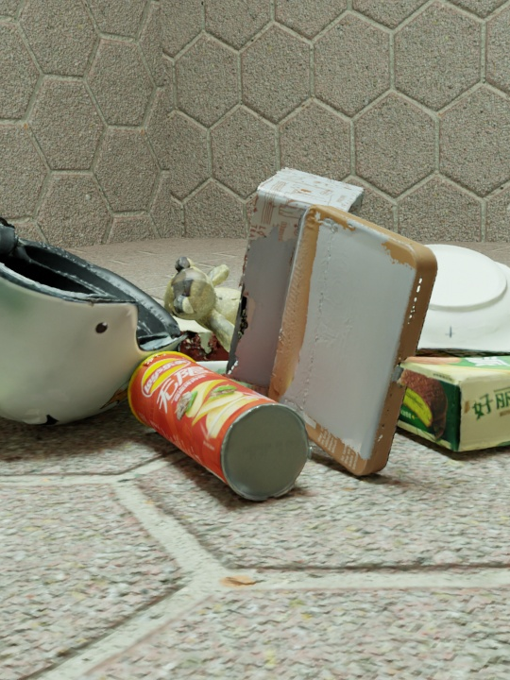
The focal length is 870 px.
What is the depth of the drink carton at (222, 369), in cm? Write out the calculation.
Edge pixels: (199, 361), (267, 392)
Actual span across the line of sight: about 7.3 cm
Span in the image = sqrt((267 - 199)^2 + (392 - 361)^2) = 75 px
Depth = focal length * actual span / span in the image = 870 * 7.3 / 75 = 84.7 cm
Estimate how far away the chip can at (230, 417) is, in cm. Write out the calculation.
Edge pixels: (129, 383), (302, 470)
Actual span across the line of sight: about 15.1 cm
Span in the image = sqrt((302 - 129)^2 + (470 - 383)^2) = 194 px
Depth = focal length * actual span / span in the image = 870 * 15.1 / 194 = 67.7 cm
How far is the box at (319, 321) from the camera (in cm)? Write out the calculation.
Edge pixels: (283, 169), (373, 473)
Actual span across the line of sight: about 26.0 cm
Span in the image = sqrt((373 - 283)^2 + (473 - 169)^2) = 317 px
Depth = focal length * actual span / span in the image = 870 * 26.0 / 317 = 71.4 cm
